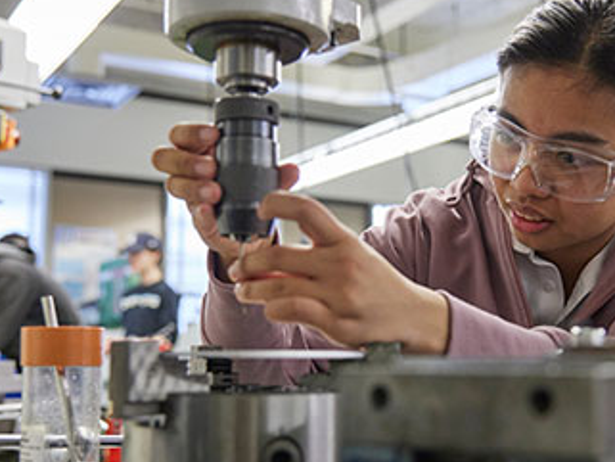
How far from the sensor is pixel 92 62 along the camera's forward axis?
5.39 m

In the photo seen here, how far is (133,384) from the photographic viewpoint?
2.07 feet

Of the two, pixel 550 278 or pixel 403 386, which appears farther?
pixel 550 278

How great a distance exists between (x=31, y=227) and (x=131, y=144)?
1.05 m

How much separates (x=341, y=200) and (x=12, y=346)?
17.3 ft

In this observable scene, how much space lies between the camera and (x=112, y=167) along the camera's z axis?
7289mm

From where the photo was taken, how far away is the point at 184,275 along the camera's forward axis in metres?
7.59

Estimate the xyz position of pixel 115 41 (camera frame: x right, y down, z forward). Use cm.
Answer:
(-113, -112, 530)

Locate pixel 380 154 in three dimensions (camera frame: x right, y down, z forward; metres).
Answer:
(0.39, -0.40, 4.57)

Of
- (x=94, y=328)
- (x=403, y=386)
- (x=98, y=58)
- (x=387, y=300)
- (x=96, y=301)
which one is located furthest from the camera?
(x=96, y=301)

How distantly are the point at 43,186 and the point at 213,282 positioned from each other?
6.36m

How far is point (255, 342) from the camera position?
106 cm

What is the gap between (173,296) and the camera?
580 cm

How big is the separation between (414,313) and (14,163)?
6598mm

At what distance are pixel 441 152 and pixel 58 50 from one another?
7026 millimetres

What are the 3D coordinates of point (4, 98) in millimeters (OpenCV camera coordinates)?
(-635, -277, 1895)

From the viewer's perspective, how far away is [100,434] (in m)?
1.08

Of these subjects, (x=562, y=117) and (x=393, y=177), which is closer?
(x=562, y=117)

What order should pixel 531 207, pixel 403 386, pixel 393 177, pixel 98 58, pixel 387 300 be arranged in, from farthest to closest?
pixel 393 177, pixel 98 58, pixel 531 207, pixel 387 300, pixel 403 386

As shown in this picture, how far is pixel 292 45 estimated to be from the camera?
0.80 metres

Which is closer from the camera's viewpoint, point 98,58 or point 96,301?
point 98,58

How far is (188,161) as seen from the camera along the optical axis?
2.88ft

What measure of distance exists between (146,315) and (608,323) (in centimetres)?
480
